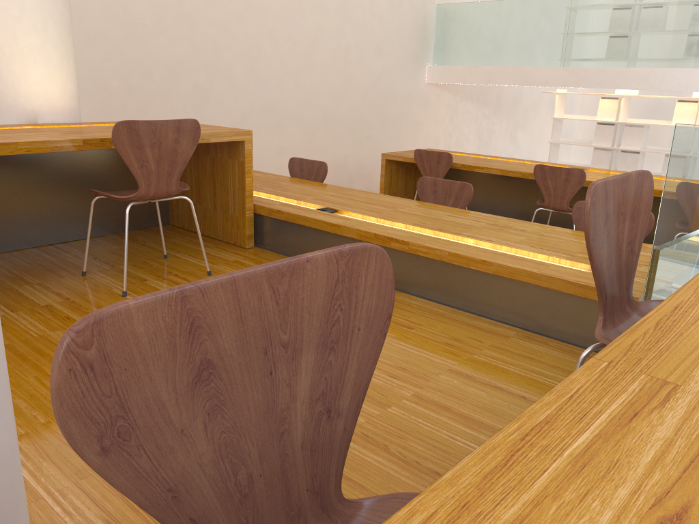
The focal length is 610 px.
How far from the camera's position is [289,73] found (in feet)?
20.9

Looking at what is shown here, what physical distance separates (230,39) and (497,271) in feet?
14.5

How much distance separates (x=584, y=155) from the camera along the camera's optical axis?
12218 millimetres

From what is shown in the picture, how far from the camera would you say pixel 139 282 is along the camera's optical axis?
2612 millimetres

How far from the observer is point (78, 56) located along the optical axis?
15.6ft

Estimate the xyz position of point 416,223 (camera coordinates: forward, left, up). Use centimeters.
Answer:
(283, -31, 18)

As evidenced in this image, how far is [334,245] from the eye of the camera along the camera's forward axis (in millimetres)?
2830

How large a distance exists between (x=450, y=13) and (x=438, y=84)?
36.8 inches

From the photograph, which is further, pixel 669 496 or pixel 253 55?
pixel 253 55

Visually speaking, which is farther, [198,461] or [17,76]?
[17,76]

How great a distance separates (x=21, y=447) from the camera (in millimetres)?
1440

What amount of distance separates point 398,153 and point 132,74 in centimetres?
241

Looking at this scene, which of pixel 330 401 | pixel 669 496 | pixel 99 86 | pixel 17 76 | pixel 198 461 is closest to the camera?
pixel 669 496

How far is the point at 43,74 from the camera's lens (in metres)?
2.97

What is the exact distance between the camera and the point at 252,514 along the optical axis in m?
0.59

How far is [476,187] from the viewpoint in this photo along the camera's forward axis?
579cm

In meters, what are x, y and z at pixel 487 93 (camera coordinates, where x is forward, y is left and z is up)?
(9.36, -2.13, 2.61)

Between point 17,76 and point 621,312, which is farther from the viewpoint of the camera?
point 17,76

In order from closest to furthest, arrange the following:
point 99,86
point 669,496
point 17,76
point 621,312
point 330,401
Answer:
point 669,496 → point 330,401 → point 621,312 → point 17,76 → point 99,86

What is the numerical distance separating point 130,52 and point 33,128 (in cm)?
264

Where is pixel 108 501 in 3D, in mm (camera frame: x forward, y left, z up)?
(1272, 507, -503)

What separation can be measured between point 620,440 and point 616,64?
279 inches

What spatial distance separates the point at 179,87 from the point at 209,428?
539 centimetres
